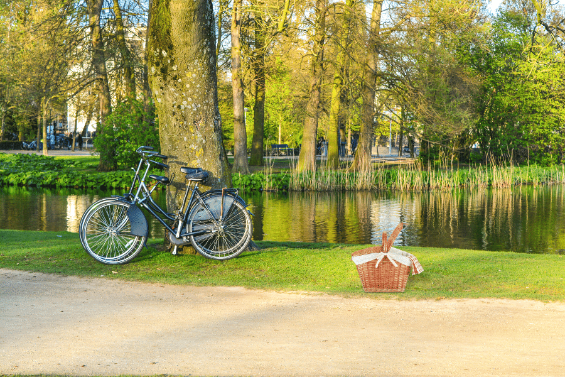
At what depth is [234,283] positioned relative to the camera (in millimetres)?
6488

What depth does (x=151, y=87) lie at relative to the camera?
780 centimetres

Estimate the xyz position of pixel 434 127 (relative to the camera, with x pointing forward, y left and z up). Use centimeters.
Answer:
(2383, -616, 249)

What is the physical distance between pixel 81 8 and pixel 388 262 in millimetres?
22077

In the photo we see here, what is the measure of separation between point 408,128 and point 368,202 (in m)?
7.36

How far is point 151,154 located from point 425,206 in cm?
1311

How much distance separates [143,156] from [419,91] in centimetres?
1811

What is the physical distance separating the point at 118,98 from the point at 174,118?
22.2 meters

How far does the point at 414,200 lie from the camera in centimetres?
2078

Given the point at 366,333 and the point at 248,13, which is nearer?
the point at 366,333

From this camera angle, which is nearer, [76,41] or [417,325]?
[417,325]

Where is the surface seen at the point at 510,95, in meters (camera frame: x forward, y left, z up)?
(32.50, -12.65, 5.13)

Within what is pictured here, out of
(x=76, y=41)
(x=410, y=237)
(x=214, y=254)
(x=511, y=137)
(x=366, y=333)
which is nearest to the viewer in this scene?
(x=366, y=333)

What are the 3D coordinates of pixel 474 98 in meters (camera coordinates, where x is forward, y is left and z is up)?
(32.81, -10.74, 5.01)

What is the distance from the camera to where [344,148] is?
40.6 meters

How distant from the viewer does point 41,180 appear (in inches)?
1018

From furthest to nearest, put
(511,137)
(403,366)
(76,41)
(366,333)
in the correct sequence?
(511,137), (76,41), (366,333), (403,366)

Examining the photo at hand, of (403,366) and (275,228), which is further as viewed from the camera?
(275,228)

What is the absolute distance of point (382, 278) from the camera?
241 inches

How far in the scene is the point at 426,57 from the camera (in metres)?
23.9

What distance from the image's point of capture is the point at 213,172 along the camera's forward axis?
778cm

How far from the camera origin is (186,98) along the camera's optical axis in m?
7.52

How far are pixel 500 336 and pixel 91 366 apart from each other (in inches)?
123
